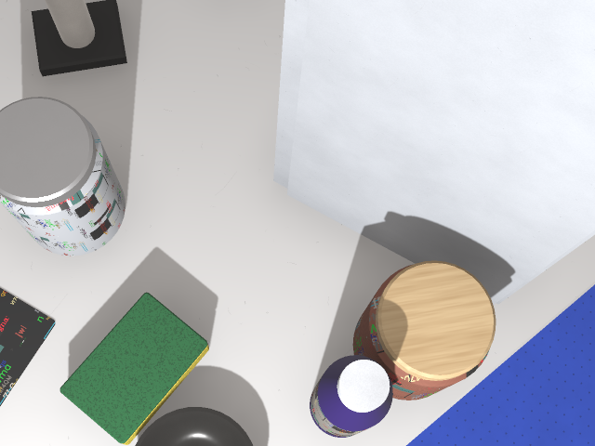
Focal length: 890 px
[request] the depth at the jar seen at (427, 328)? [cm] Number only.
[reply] 55.8
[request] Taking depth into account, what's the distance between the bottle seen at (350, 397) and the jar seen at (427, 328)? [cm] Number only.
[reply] 7.1
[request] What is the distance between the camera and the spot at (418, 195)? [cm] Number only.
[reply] 56.8
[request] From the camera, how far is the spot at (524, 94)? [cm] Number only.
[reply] 39.8
